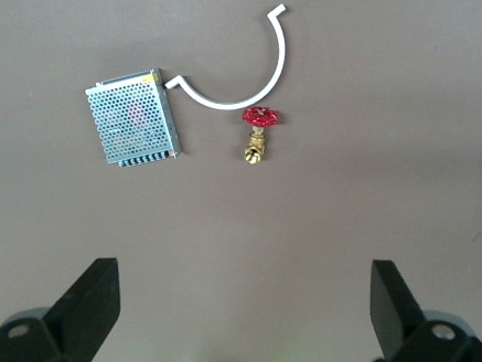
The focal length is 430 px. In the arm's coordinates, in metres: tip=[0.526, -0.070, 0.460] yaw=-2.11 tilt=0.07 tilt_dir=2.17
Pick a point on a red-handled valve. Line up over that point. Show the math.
Red-handled valve: at (261, 117)
Where the gripper would land: (273, 120)
Gap right in the picture ≈ -0.015 m
Gap up in the picture ≈ 0.004 m
Picture right, in the arm's axes = (cos(yaw), sin(yaw)) = (cos(-2.11), sin(-2.11)) = (-0.513, -0.858)
Picture up, in the arm's axes = (-sin(yaw), cos(yaw)) = (0.858, -0.513)
Move = gap right * picture right + gap up * picture up = -0.015 * (-0.513, -0.858) + 0.004 * (0.858, -0.513) = (0.011, 0.011) m
Target = tip + move = (0.526, -0.070) + (0.011, 0.011) = (0.537, -0.059) m
Distance to move = sqrt(0.011^2 + 0.011^2) = 0.016 m
Lined up to begin with (within 0.02 m)? 0.016 < 0.02, so yes
